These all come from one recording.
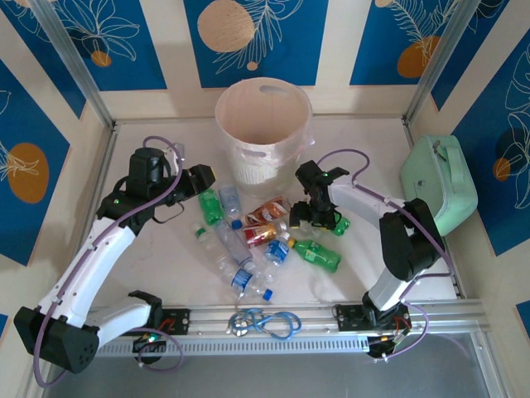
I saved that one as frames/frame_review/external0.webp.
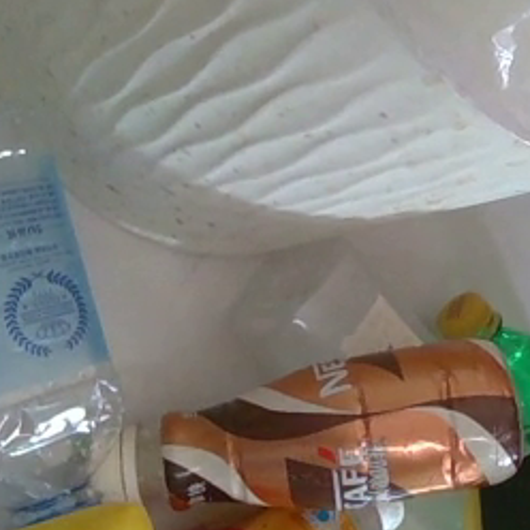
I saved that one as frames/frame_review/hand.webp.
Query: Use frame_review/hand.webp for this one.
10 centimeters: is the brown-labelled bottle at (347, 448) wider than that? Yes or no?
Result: No.
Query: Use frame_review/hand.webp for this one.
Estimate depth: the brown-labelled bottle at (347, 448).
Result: Roughly 30.9 centimeters.
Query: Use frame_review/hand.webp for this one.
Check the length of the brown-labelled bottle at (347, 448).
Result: Roughly 13.5 centimeters.
